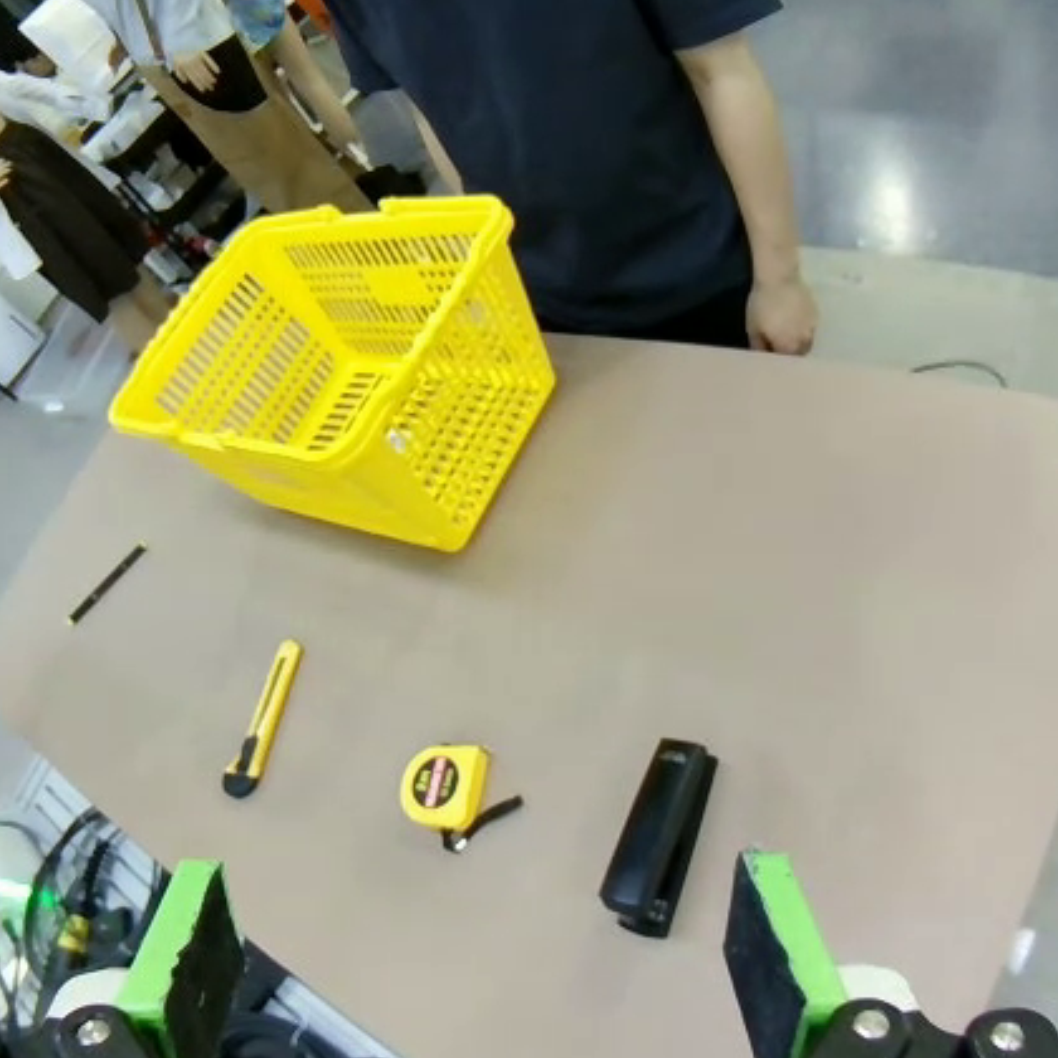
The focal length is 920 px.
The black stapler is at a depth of 49.8 cm.
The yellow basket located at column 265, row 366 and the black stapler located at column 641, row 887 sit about 64.0 cm from each other.
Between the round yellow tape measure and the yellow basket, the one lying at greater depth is the yellow basket.
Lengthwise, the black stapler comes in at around 11.5 cm.
